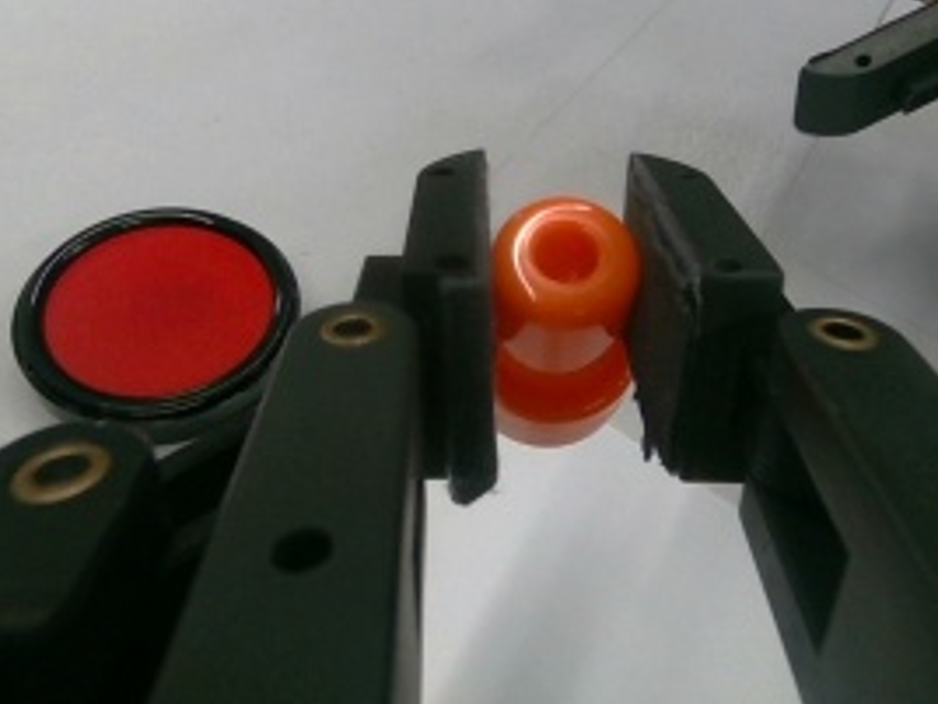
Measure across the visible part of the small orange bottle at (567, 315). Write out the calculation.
True size: about 3.7 cm
Endpoints: (567, 197), (567, 443)
Size in the image = 443 - 197 = 246 px
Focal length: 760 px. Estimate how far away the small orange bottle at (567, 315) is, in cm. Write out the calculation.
Depth = focal length * true size / size in the image = 760 * 3.7 / 246 = 11.4 cm
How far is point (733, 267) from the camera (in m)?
0.086
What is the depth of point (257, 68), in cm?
27.9
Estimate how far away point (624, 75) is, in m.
0.324
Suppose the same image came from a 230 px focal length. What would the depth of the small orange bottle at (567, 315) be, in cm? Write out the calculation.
Depth = focal length * true size / size in the image = 230 * 3.7 / 246 = 3.5 cm
